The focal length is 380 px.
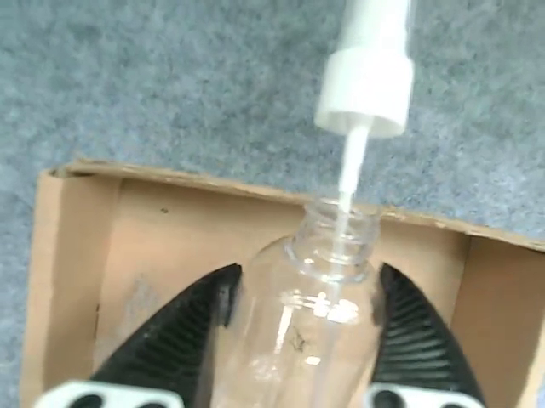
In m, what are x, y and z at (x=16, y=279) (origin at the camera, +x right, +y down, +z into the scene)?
(-0.095, 0.027, 0.137)

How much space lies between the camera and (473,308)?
0.15 meters

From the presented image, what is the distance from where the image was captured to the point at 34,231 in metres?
0.10

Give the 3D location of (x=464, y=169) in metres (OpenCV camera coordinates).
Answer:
(0.073, -0.014, 0.153)

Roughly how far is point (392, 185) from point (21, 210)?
0.14 metres

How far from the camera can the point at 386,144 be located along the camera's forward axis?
14.7 cm

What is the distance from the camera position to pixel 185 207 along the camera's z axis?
0.454ft

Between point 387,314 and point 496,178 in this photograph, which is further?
point 496,178

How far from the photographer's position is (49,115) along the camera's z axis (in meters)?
0.13

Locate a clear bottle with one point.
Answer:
(311, 339)

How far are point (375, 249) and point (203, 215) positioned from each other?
0.224ft

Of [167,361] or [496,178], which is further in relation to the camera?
[496,178]

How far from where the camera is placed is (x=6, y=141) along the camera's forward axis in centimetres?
12.9

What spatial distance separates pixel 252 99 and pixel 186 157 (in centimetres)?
3.2

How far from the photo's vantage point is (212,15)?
13.1 centimetres

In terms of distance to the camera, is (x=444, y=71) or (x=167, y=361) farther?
(x=444, y=71)

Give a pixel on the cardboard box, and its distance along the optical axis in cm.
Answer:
[76, 281], 11.4 cm

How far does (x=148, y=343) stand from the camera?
86 mm

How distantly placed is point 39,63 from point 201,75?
0.05m
